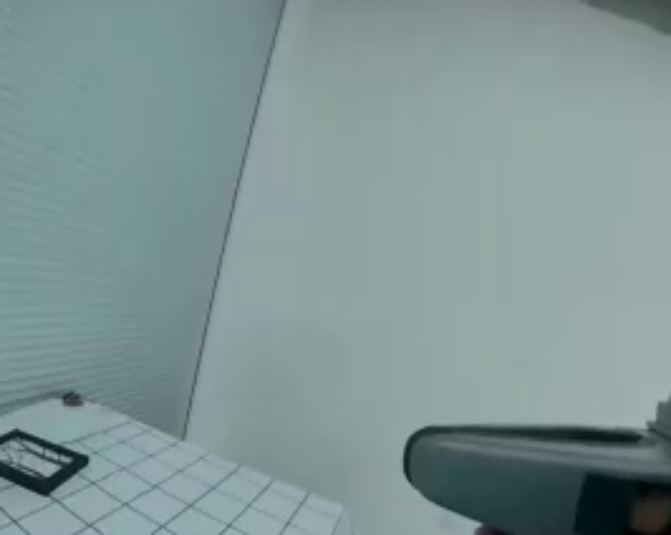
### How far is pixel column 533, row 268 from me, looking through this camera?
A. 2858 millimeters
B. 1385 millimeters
B. 1385 millimeters

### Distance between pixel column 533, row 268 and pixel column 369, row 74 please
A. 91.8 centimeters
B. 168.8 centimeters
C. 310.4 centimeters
A. 91.8 centimeters

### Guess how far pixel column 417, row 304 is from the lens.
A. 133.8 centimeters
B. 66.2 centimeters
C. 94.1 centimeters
A. 133.8 centimeters

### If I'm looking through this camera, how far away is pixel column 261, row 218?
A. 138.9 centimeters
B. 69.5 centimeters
A. 138.9 centimeters

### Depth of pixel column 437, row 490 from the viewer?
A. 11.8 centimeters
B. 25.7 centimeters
A. 11.8 centimeters

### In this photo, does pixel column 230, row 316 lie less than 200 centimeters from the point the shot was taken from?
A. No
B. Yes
B. Yes

